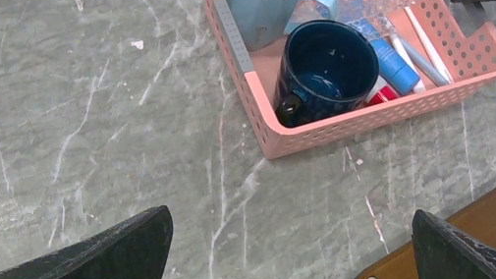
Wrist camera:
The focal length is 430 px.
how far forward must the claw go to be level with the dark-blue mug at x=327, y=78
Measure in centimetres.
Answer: About 28.3cm along the axis.
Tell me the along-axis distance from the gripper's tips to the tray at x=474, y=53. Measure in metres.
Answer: Close to 0.337m.
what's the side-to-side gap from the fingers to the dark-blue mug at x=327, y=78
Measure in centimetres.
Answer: I'd say 2.5cm to the right.
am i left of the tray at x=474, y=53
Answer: Yes.
